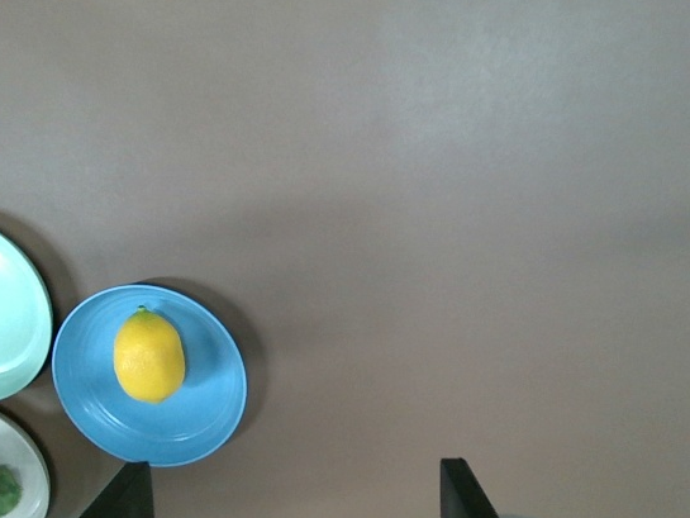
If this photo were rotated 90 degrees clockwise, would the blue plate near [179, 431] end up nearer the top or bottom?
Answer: top
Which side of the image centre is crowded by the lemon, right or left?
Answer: left
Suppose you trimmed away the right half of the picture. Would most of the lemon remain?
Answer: yes
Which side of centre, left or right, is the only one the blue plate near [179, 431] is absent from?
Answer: right
